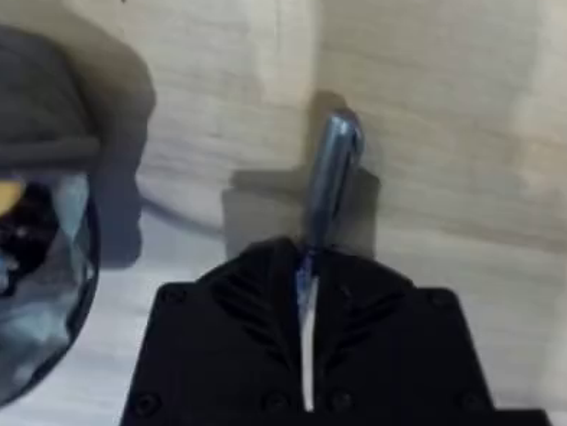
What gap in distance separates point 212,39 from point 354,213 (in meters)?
0.080

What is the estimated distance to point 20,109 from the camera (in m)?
0.133

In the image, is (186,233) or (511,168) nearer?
(511,168)

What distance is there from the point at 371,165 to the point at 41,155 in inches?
4.22

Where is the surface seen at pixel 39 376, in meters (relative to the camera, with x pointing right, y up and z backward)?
(-0.077, -0.052, -0.170)

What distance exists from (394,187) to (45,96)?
0.118 meters

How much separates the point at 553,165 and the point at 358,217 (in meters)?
0.072

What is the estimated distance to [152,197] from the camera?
0.666 ft

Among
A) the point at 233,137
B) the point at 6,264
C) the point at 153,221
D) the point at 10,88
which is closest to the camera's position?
the point at 10,88

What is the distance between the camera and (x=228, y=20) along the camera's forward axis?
0.546 feet

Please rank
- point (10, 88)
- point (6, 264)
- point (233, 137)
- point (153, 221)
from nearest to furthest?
point (10, 88)
point (6, 264)
point (233, 137)
point (153, 221)

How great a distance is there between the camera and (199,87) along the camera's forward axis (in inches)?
7.04

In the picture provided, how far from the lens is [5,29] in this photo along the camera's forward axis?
18.1cm

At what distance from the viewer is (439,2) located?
15.9 centimetres

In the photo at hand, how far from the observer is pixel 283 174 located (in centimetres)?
19.4

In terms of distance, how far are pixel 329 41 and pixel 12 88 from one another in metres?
0.092

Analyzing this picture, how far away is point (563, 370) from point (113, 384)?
21.4 cm

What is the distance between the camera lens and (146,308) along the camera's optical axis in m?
0.234

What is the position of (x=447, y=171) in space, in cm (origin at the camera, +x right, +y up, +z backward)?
(5.9, 1.5, -18.9)

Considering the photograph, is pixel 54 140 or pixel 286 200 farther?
pixel 286 200

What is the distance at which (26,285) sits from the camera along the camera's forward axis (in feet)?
0.586

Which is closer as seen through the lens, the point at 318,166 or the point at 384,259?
the point at 318,166

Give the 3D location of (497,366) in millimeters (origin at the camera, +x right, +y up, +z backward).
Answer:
(98, -71, -239)
